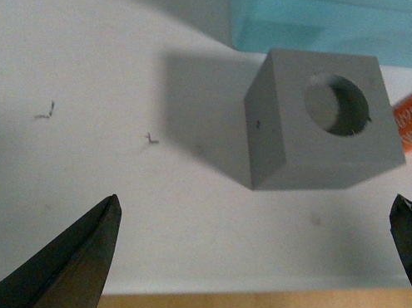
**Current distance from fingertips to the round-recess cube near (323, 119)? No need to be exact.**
About 0.16 m.

